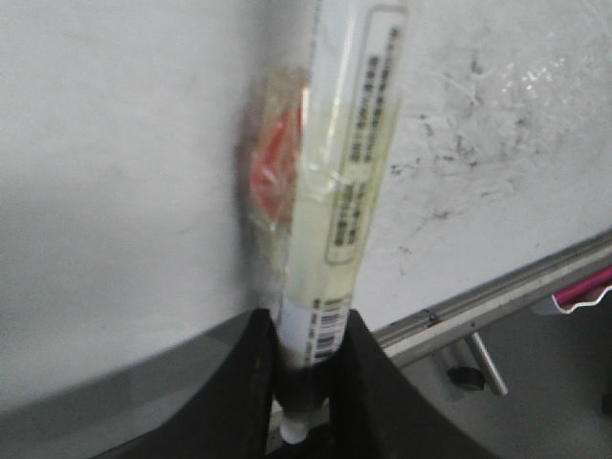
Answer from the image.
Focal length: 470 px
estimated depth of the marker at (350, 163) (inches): 2.9
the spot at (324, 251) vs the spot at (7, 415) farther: spot at (7, 415)
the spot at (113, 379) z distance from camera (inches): 4.4
